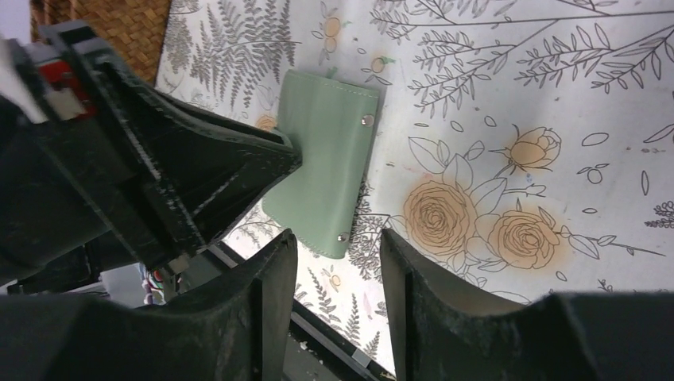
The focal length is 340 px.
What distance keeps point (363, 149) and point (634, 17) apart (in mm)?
121

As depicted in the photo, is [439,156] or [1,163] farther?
[439,156]

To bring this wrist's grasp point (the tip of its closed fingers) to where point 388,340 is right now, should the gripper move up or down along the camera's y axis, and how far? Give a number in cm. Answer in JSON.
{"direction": "down", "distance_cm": 7.2}

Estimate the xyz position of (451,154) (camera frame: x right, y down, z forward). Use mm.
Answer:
(54, -19, 167)

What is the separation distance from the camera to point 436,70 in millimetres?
165

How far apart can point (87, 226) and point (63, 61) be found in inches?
2.53

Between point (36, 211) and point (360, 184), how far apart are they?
0.481 feet

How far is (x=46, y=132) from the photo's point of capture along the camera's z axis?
0.355 ft

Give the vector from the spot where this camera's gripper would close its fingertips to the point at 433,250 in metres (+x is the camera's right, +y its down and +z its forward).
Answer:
(0.050, 0.011, 0.031)

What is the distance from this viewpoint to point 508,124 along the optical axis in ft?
0.48

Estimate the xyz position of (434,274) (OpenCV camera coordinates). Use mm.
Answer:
(25, 21, 92)

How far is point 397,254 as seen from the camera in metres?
0.11

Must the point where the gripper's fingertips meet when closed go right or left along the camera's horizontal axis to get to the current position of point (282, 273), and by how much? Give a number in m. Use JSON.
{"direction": "left", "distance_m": 0.018}

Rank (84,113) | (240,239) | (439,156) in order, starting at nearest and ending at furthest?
(84,113) < (439,156) < (240,239)

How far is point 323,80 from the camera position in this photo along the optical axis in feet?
0.65

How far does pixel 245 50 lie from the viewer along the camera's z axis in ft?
0.88

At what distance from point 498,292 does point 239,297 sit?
131 millimetres

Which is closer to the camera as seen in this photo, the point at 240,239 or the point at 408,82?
the point at 408,82

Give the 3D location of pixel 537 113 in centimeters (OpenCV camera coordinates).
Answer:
(8.0, -3.3, 13.9)

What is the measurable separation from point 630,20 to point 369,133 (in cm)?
11.4

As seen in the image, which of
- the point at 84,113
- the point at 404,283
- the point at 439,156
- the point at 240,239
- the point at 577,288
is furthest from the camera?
the point at 240,239

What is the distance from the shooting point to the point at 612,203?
0.415 feet

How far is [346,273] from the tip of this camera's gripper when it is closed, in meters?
0.09

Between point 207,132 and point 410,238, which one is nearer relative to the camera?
point 207,132

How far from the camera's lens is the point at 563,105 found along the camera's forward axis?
133mm

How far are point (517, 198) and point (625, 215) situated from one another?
0.122ft

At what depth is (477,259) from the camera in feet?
0.54
